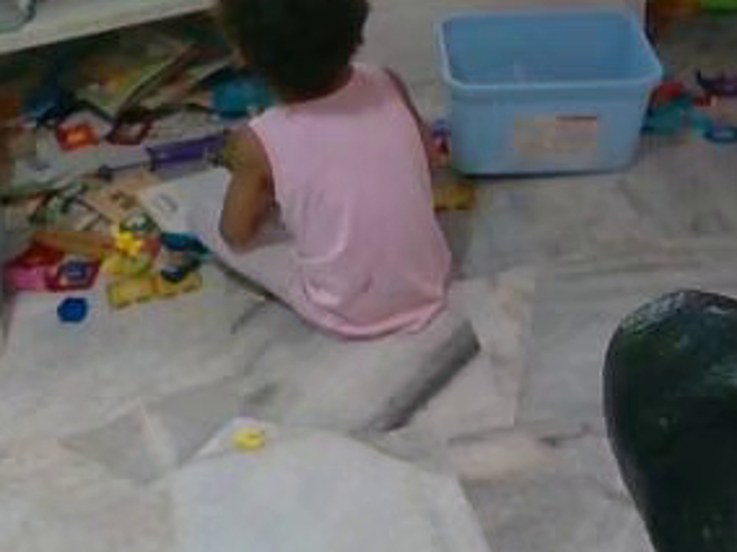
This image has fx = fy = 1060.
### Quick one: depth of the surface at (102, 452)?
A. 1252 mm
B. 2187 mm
A.

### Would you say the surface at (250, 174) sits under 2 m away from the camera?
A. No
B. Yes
B.

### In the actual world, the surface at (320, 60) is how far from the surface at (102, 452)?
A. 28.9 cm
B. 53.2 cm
B.

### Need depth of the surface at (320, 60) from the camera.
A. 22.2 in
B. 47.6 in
B.

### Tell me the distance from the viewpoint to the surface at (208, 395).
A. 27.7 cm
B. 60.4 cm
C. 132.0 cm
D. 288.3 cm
C.

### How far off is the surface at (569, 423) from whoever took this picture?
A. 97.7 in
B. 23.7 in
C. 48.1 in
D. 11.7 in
C.

